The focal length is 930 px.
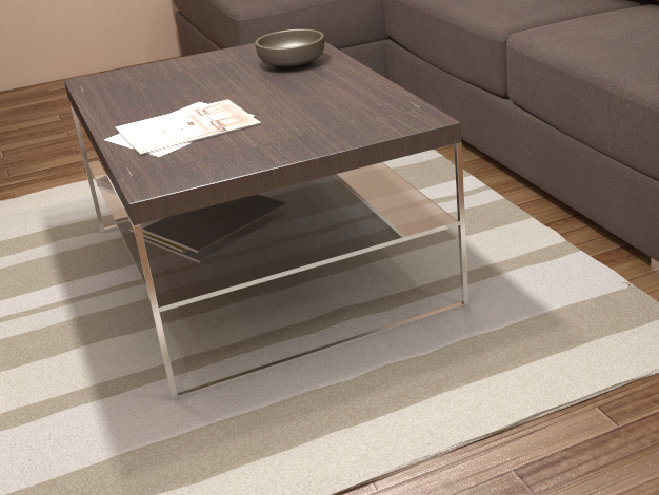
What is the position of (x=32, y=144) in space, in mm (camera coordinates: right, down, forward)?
(-1317, -457, 4209)

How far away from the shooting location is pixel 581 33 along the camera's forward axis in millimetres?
2970

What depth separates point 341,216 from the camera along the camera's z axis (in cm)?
263

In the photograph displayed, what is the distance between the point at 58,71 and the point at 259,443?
3.42 metres

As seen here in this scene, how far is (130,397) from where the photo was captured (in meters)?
2.43

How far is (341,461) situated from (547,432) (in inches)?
18.8

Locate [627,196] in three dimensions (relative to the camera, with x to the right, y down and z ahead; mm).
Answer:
(873, -149, 2686)

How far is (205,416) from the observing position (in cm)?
232

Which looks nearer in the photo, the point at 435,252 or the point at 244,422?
the point at 244,422

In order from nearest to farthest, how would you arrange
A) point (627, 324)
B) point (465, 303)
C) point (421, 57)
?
point (627, 324), point (465, 303), point (421, 57)

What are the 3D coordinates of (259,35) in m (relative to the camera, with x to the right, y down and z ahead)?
(-0.29, -0.87, 3.84)

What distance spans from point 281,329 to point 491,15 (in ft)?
4.70

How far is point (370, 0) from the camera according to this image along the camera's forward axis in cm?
395

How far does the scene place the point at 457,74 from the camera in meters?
3.48

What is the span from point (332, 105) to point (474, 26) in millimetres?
937

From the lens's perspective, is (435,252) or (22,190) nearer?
(435,252)

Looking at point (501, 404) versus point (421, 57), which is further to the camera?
point (421, 57)

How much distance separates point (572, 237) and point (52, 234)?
1790mm

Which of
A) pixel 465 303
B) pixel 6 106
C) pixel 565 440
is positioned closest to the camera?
pixel 565 440

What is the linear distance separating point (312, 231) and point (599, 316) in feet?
2.69

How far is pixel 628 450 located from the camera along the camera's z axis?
2054mm

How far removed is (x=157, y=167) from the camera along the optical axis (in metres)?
2.31

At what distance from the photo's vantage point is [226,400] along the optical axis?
93.5 inches
